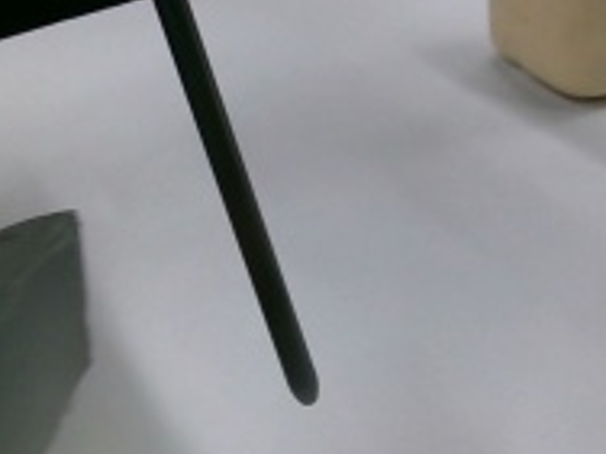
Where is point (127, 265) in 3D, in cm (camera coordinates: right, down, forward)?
(-6.8, 1.5, 27.4)

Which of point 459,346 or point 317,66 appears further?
point 317,66

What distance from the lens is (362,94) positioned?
34.7cm

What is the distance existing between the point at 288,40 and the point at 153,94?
8.7 centimetres

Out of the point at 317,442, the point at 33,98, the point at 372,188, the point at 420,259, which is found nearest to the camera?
the point at 317,442

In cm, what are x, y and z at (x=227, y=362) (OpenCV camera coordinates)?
(-2.4, 4.3, 22.8)

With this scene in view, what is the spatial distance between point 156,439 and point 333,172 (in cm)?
13.7

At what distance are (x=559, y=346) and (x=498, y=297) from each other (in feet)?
0.086

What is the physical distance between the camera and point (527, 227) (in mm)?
253

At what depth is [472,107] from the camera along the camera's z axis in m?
0.321

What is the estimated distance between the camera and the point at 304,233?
271mm

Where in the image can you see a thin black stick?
(227,162)

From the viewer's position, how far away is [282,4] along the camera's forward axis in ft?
1.504

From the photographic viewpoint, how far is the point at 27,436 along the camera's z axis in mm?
82

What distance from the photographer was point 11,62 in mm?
459

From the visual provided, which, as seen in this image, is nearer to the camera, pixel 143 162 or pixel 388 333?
pixel 388 333

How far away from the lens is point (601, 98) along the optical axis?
0.308m

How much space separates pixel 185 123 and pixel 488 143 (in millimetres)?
150
